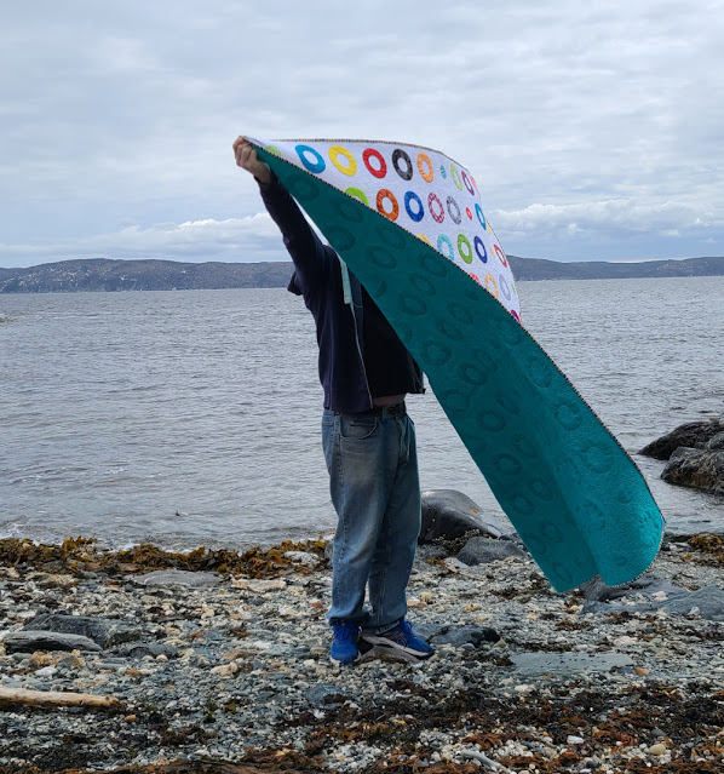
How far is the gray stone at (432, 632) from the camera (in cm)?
505.5
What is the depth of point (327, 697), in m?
4.000
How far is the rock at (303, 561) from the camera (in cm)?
818.0
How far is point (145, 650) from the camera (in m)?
4.781
